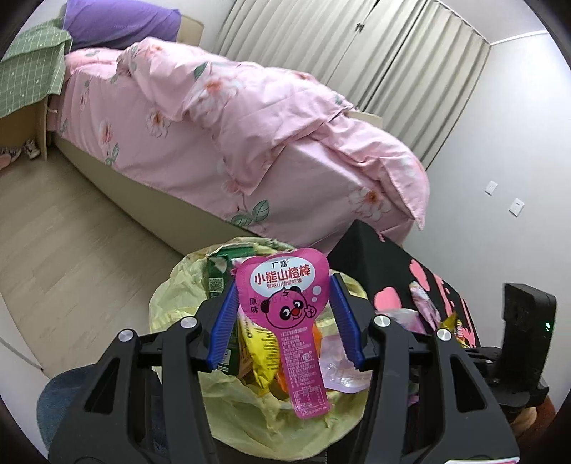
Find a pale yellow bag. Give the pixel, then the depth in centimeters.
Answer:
(171, 296), 18.1 centimeters

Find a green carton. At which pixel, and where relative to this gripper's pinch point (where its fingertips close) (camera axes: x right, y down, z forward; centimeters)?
(218,275), offset (-6.5, 1.3, 8.1)

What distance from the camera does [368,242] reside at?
1.296 feet

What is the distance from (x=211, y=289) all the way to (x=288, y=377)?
129 mm

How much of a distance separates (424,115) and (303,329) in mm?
2401

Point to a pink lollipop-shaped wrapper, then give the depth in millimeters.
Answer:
[286, 303], 111 millimeters

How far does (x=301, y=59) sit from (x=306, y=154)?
6.578 feet

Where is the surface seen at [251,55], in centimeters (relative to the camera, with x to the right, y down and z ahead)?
(-33.9, -183.9, 179.2)

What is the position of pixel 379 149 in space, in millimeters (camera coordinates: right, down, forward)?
(225, -184, 453)

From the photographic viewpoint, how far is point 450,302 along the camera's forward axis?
42.6 centimetres

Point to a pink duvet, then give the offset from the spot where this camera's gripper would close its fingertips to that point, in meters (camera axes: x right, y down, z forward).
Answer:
(250,118), offset (-0.063, -0.248, 0.254)

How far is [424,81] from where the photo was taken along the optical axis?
1463 millimetres

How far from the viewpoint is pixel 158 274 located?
689 mm

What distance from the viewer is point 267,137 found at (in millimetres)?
416

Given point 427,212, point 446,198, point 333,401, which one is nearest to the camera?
point 333,401

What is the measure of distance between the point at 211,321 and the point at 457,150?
87.72 inches

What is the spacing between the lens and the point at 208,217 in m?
0.62

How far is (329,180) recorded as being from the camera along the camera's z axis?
479mm

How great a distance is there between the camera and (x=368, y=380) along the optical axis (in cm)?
17.3

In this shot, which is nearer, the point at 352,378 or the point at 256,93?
the point at 352,378

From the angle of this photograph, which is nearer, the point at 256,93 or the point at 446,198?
the point at 256,93
